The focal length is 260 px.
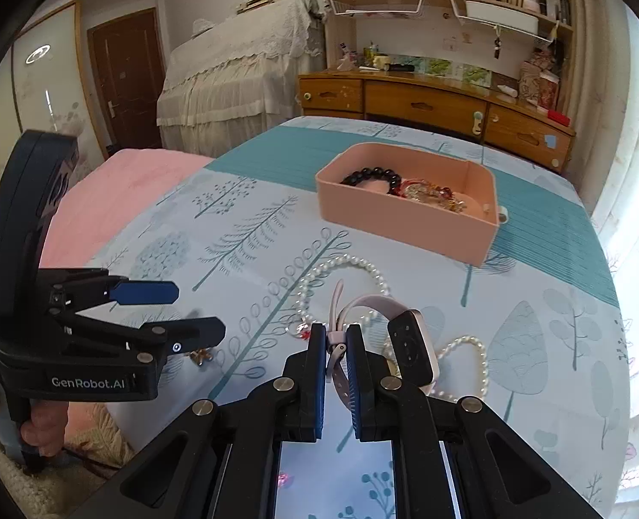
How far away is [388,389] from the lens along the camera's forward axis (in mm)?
67

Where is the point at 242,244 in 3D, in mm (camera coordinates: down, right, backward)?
(-16, -79, -262)

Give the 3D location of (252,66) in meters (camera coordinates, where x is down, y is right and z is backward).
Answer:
(-1.015, -0.368, -1.073)

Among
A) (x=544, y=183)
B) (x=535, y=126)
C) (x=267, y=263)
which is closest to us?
(x=267, y=263)

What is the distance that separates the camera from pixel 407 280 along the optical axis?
0.683ft

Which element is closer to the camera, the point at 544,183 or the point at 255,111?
the point at 544,183

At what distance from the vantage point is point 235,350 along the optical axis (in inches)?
6.97

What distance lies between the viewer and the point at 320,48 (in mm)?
1082

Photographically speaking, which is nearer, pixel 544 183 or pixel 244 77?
pixel 544 183

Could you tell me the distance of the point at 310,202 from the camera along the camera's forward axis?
0.996 feet

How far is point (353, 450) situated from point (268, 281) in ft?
0.493

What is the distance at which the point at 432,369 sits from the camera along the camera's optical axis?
0.108 meters

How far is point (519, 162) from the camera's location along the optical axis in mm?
380

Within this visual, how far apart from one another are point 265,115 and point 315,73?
0.329 m

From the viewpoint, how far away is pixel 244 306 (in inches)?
8.11

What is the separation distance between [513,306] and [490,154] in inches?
14.53

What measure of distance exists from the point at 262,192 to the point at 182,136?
6.184 ft

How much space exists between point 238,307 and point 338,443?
130 mm

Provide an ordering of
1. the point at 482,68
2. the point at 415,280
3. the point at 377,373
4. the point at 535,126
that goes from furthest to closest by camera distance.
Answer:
the point at 482,68 > the point at 535,126 > the point at 415,280 > the point at 377,373

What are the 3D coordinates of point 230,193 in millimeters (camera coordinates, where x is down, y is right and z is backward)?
(-93, -125, -344)

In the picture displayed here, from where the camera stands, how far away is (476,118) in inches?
28.32

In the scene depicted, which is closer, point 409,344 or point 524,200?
point 409,344

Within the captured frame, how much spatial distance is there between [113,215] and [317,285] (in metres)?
0.842
